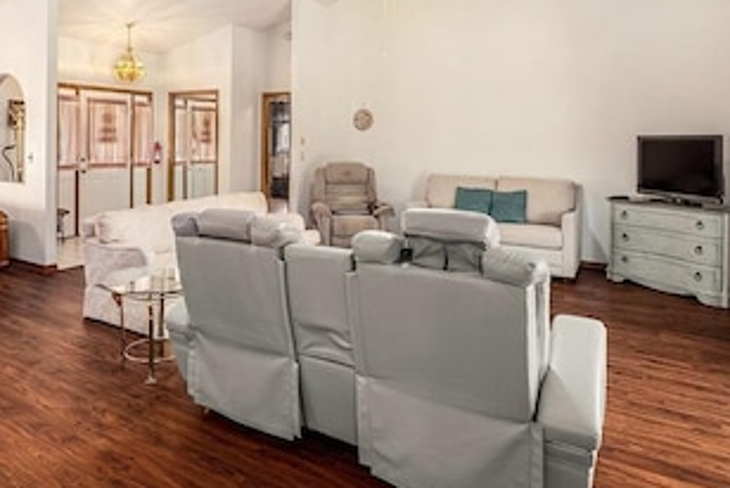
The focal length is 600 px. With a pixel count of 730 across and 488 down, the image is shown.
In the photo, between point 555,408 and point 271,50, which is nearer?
point 555,408

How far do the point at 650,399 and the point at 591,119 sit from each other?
3699mm

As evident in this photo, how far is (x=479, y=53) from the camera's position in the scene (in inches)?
267

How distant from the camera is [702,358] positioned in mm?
4243

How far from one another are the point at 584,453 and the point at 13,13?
6169 mm

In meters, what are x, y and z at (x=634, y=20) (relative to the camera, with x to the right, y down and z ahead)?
(2.65, -2.29, 6.15)

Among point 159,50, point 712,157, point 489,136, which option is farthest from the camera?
point 159,50

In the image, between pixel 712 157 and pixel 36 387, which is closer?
pixel 36 387

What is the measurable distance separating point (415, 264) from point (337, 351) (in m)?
0.59

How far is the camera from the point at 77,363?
141 inches

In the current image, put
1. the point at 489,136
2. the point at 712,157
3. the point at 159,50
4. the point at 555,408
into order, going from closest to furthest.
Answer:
1. the point at 555,408
2. the point at 712,157
3. the point at 489,136
4. the point at 159,50

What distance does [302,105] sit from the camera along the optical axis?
732 centimetres

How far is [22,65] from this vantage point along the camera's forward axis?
215 inches

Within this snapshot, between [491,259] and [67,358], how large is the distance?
283 cm

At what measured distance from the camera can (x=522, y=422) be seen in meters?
2.25

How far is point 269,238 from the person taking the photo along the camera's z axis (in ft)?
8.27

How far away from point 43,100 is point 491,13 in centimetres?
488

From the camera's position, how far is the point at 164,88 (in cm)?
861

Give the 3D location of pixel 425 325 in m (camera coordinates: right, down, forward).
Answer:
(0.19, 0.27, 2.25)

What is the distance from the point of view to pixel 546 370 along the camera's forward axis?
246 cm

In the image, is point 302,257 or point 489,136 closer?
point 302,257

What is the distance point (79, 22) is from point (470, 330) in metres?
6.66

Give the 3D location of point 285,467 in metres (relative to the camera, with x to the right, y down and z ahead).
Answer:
(-0.36, 0.91, 2.67)
